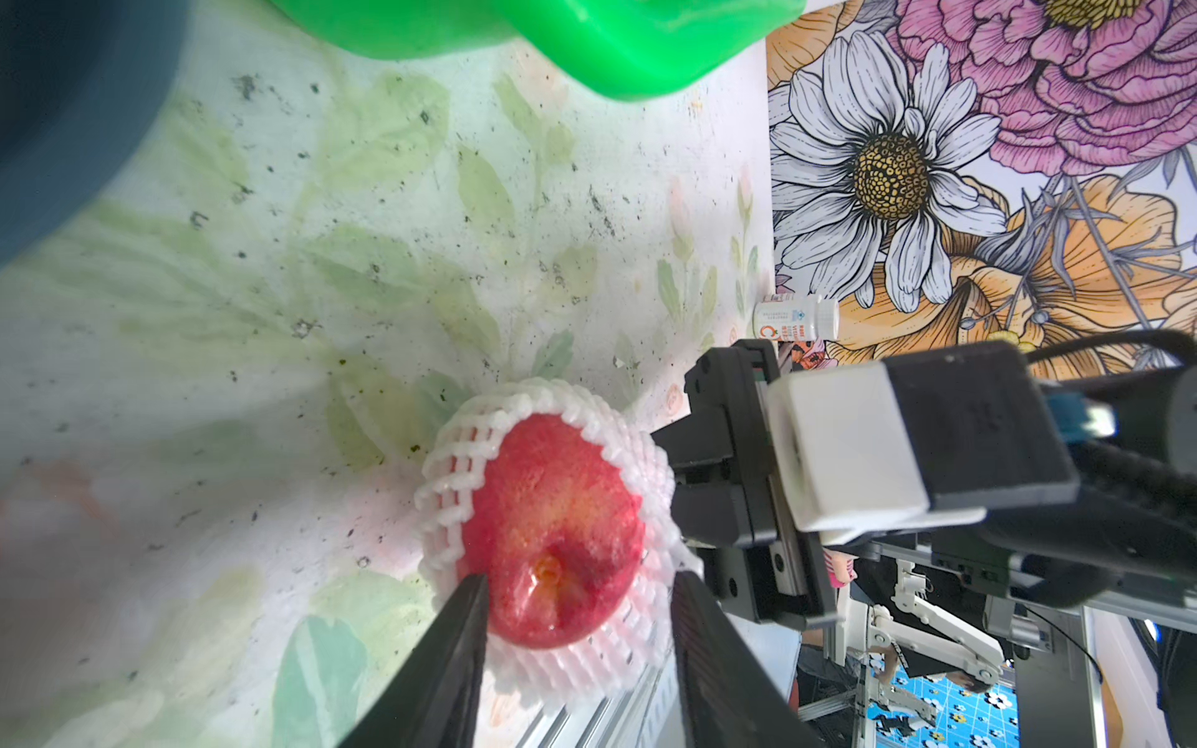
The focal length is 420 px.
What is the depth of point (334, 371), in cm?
12.4
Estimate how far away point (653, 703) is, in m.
0.295
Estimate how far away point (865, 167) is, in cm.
55.3
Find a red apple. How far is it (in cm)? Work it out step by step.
Pixel: (555, 528)
Edges: (474, 492), (628, 587)
Size in the image = √((628 − 474)² + (587 − 492)²) = 181 px
True size ≈ 4.4 cm
Distance = focal length × true size ÷ size in the image = 420 × 4.4 ÷ 181 = 10.2 cm
